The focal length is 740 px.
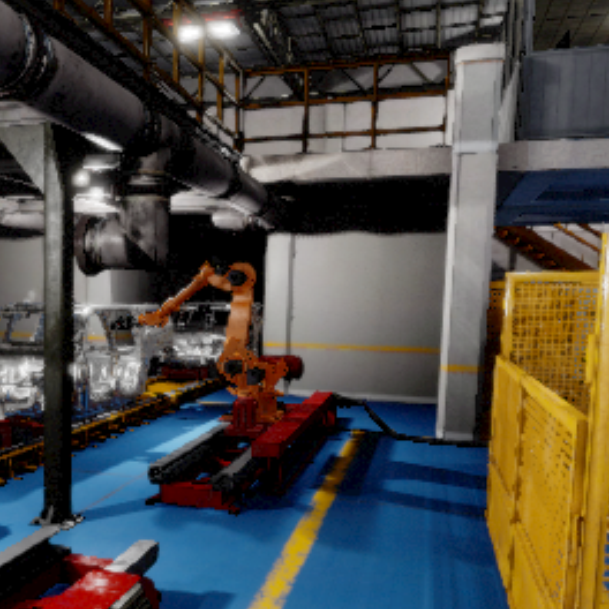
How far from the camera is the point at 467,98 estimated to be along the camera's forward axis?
36.4ft

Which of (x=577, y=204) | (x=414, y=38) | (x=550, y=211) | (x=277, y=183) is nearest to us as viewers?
(x=277, y=183)

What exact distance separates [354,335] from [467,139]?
5214 mm

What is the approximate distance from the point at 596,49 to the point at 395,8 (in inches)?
371

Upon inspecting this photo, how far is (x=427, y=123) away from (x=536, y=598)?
2046 centimetres

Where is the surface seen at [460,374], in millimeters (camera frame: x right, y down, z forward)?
(2072, 1055, 11103)

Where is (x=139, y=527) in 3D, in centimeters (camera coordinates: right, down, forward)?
(-142, 192, 605)

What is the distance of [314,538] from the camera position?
20.1 feet

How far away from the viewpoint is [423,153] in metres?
11.5

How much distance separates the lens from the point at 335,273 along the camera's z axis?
15338 mm

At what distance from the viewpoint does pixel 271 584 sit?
5.04 meters

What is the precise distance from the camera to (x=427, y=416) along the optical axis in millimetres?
13412

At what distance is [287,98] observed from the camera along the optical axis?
78.0 feet

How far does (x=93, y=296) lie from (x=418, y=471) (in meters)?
9.40

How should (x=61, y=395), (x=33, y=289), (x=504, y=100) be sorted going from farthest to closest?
(x=33, y=289) > (x=504, y=100) > (x=61, y=395)

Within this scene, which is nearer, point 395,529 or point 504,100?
point 395,529

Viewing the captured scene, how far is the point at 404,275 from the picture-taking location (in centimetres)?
1515

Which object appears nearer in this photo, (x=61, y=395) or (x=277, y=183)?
(x=61, y=395)

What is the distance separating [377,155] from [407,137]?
39.8ft

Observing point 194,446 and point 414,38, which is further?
point 414,38

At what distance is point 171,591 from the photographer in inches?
187

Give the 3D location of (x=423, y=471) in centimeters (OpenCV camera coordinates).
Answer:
(130, 199, 897)

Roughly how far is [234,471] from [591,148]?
720cm
